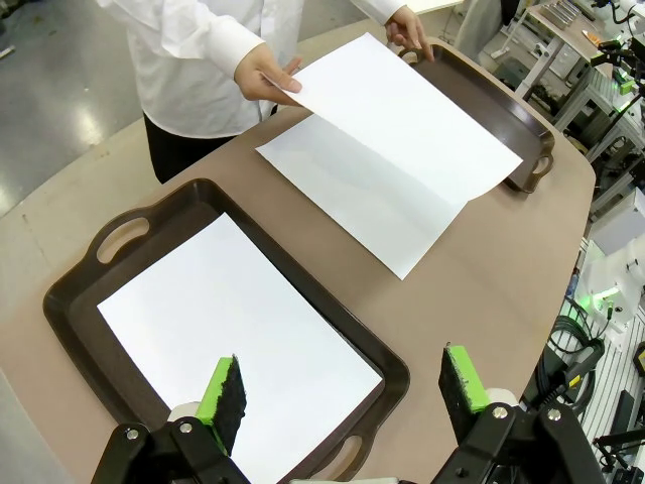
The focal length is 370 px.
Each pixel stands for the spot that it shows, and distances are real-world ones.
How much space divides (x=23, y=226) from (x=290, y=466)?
5.137 ft

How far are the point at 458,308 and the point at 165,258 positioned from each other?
1.342 ft

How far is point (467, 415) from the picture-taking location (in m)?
0.100

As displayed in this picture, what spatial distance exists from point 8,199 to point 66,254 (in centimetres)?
50.9

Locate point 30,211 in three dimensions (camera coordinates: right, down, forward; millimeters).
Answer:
(-1293, -150, 1255)

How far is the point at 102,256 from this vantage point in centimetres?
41.4

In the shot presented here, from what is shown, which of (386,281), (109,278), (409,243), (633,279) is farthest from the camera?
(633,279)

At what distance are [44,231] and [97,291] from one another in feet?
4.029

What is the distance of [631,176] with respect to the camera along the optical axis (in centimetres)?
170.1

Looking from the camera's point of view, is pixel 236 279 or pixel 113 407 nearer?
pixel 113 407

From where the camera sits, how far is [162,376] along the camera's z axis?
371mm

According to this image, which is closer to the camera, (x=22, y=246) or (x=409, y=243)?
(x=409, y=243)

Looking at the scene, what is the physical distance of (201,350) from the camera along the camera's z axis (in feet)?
1.298

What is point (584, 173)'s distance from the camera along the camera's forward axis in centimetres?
75.9

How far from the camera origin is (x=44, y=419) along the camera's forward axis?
31.2 centimetres

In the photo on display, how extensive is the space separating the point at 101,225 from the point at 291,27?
1160 mm

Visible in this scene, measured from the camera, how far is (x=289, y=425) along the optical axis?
1.246ft

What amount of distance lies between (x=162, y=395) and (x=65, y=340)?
0.444 feet

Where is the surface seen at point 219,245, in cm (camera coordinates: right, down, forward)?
(-13.2, 0.1, 46.1)

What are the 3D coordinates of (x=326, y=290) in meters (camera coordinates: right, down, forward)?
(0.006, 0.056, 0.439)

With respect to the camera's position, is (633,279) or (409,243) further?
(633,279)

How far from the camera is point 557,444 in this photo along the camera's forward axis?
2.82 inches

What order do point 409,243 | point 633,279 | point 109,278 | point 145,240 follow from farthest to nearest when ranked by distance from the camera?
1. point 633,279
2. point 409,243
3. point 145,240
4. point 109,278
